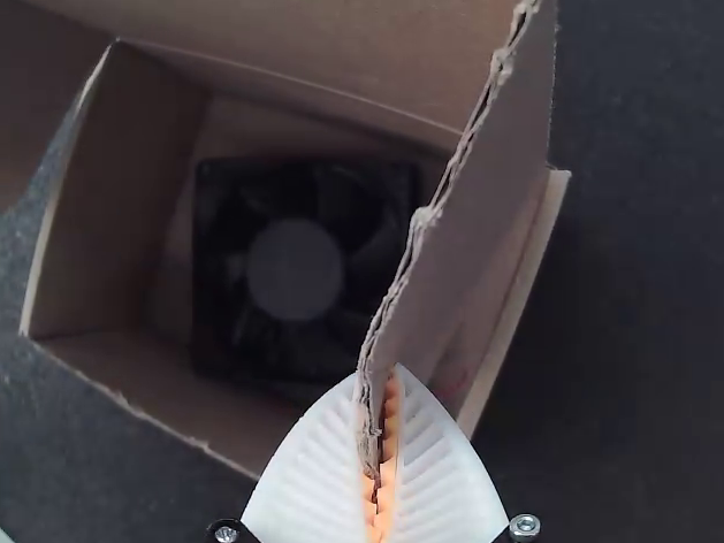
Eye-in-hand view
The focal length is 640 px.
does the cooling fan @ (x=294, y=265) exceed 16 centimeters in distance from the camera
Yes or no? Answer: Yes
Measured from the camera, is the point at (x=404, y=454) farther than the box @ (x=119, y=214)? Yes or no? Answer: No
How much more distant than the point at (x=123, y=75) is the point at (x=241, y=394)? Measure in centimeters. A rough figure will do. Digits only. Answer: 4
Is the point at (x=629, y=190) or is the point at (x=173, y=242) the farther one from the camera? Answer: point at (x=173, y=242)
How far is the point at (x=97, y=136) from me, looking through this camera? Measure in centimeters. A rough figure will do. Digits only. Answer: 22
From the camera, how far is the point at (x=648, y=292)? Measure in centimeters. A rough figure will do. Digits only. Answer: 25
How long would a straight line from the point at (x=173, y=242) to the cooling fan @ (x=294, y=265) be? Measure in centimeters. A rough figure will do. Digits only. Answer: 8
